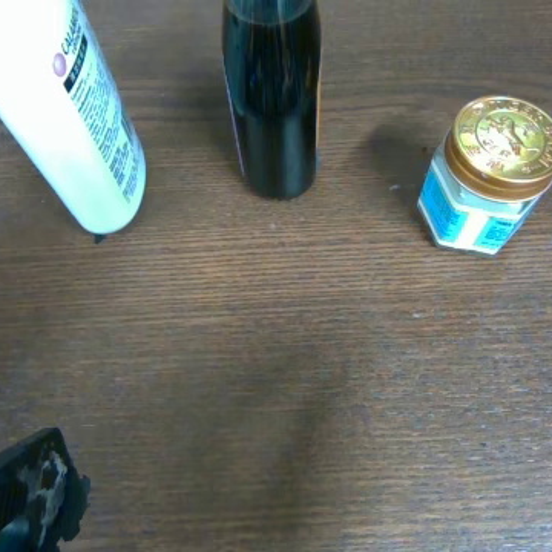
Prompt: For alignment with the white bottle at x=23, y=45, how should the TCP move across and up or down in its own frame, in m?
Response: 0.074 m left / 0.072 m up

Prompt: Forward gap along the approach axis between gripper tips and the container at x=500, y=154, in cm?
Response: Approx. 9.4 cm

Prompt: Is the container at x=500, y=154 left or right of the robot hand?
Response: Right

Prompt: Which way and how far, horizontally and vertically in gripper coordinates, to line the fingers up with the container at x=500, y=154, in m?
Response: 0.063 m right / 0.039 m up

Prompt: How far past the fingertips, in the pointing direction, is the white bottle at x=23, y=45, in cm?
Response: Approx. 6.9 cm

